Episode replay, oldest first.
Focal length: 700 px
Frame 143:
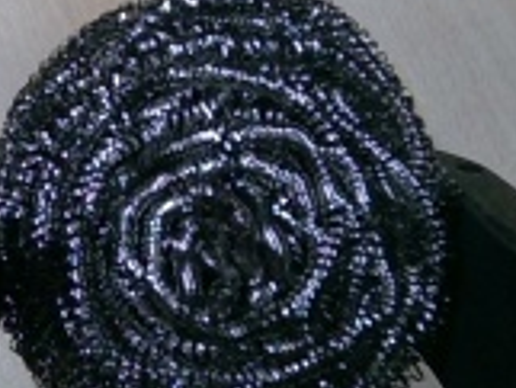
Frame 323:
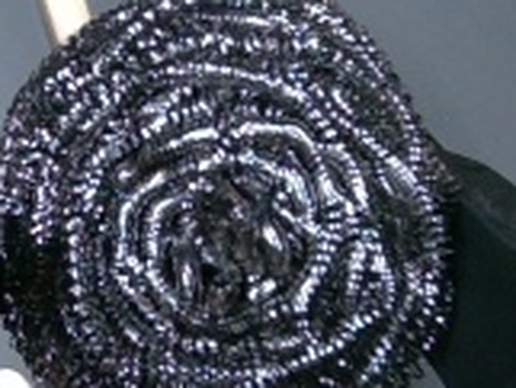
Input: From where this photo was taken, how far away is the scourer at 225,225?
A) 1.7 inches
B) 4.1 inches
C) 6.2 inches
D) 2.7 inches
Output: D) 2.7 inches
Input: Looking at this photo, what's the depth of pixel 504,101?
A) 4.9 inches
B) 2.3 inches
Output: A) 4.9 inches
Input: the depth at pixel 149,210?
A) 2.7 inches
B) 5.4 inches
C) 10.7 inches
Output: A) 2.7 inches
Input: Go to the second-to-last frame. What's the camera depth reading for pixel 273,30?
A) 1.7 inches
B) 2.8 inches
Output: B) 2.8 inches
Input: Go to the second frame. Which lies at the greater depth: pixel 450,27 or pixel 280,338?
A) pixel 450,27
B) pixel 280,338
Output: A) pixel 450,27
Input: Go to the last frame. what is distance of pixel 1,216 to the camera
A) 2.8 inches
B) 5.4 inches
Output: A) 2.8 inches
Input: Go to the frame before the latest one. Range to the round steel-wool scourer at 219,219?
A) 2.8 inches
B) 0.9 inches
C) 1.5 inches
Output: A) 2.8 inches
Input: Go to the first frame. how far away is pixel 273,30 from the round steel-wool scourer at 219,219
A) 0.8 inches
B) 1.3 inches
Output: A) 0.8 inches
